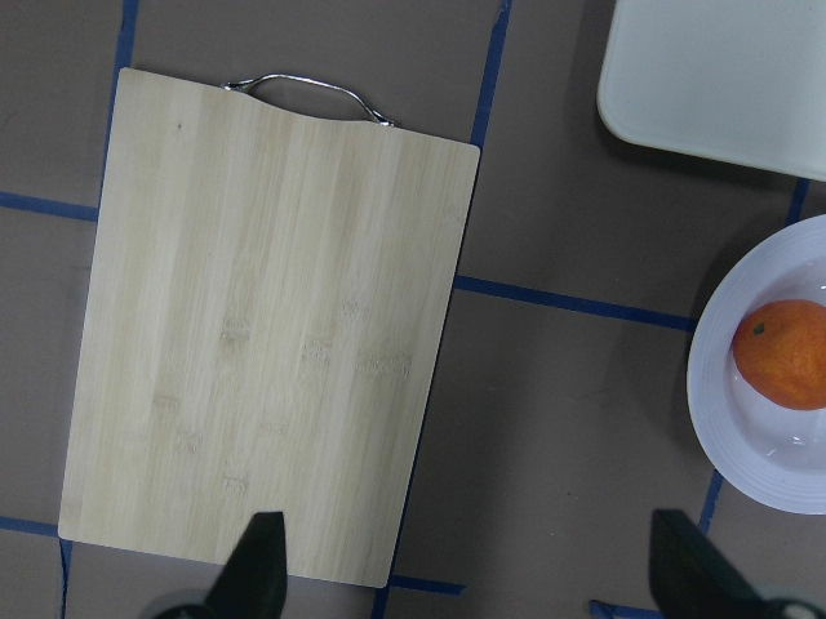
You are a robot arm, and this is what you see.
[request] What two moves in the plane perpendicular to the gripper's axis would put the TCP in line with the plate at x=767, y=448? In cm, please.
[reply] right by 24.8 centimetres; down by 7.4 centimetres
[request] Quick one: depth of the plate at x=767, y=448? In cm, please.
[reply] 44.3 centimetres
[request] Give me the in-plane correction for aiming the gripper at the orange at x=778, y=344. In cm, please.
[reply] right by 22.7 centimetres; up by 1.1 centimetres
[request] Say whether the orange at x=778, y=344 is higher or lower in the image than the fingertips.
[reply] higher
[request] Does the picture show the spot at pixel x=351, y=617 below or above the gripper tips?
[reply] below
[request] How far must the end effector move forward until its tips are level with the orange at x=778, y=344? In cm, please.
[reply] 23.6 centimetres
